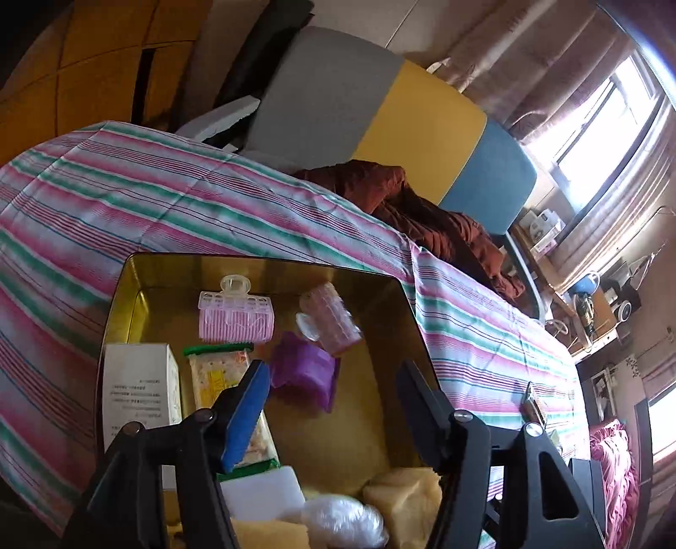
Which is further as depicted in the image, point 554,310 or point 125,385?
point 554,310

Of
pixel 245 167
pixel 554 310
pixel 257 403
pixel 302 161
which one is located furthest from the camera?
pixel 554 310

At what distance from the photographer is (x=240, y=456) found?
0.070 m

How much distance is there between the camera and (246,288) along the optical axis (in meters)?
0.233

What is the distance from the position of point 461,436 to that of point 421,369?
0.600 feet

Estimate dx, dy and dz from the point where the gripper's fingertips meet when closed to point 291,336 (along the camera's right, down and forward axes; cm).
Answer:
(-3.5, 0.2, 9.4)

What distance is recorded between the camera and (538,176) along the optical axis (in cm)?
99.0

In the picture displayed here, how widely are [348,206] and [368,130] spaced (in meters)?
0.511

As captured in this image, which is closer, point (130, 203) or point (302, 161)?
point (130, 203)

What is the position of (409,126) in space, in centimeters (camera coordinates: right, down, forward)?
(26.3, -57.5, 72.5)

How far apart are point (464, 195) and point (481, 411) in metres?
0.851

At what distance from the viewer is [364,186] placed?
0.505 m

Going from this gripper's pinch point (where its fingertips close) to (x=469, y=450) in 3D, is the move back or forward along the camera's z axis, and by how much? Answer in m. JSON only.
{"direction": "back", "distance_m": 0.076}

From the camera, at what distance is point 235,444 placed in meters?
0.070

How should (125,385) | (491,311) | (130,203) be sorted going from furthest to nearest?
(491,311), (130,203), (125,385)

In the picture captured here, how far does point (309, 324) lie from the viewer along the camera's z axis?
9.43 inches

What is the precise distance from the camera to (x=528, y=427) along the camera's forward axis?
59 millimetres

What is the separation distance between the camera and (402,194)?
564 millimetres

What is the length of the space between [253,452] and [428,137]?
97.0 centimetres

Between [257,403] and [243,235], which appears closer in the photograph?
[257,403]

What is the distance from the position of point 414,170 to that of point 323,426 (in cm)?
88.7

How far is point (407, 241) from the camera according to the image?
43.4cm

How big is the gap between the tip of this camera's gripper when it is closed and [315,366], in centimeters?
8.2

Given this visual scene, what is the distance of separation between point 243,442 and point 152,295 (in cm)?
19.7

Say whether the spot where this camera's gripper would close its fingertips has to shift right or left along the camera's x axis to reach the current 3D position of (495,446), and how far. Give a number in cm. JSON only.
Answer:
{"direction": "right", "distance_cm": 5.2}

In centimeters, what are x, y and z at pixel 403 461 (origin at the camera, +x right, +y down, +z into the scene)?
(7.2, 16.8, 21.6)

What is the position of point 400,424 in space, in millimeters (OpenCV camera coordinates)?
(70, 134, 238)
